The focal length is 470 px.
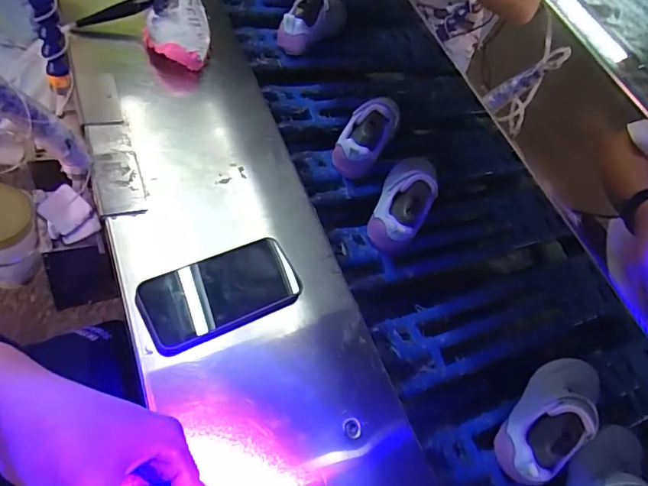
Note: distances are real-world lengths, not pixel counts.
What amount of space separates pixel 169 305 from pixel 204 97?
34.9 cm

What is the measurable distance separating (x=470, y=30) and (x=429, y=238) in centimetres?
58.8

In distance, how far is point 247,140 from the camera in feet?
2.132

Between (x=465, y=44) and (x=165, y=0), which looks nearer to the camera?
(x=165, y=0)

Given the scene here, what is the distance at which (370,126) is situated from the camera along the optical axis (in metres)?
0.672

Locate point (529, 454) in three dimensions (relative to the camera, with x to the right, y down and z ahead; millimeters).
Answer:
(216, 222, 494)

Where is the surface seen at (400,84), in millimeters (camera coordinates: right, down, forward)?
(141, -290, 862)

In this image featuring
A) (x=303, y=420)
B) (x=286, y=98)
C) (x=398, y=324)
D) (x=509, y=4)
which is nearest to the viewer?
(x=303, y=420)

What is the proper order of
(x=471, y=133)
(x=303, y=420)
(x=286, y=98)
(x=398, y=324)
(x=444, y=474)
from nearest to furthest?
(x=303, y=420)
(x=444, y=474)
(x=398, y=324)
(x=286, y=98)
(x=471, y=133)

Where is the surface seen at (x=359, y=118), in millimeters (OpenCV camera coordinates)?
(54, -189, 711)

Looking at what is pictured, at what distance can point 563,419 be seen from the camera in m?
0.514

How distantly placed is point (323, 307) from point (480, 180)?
418 mm

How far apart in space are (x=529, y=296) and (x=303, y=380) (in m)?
0.400

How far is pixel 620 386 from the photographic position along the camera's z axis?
667 millimetres

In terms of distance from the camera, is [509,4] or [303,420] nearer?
[303,420]

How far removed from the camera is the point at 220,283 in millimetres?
498

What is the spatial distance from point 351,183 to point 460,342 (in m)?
0.276

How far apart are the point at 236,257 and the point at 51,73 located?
335 mm

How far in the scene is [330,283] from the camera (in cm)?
55.9

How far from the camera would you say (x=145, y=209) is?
53.9 centimetres

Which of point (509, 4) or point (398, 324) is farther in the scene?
point (509, 4)

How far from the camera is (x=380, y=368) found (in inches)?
20.37

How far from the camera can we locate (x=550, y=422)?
51.8 cm
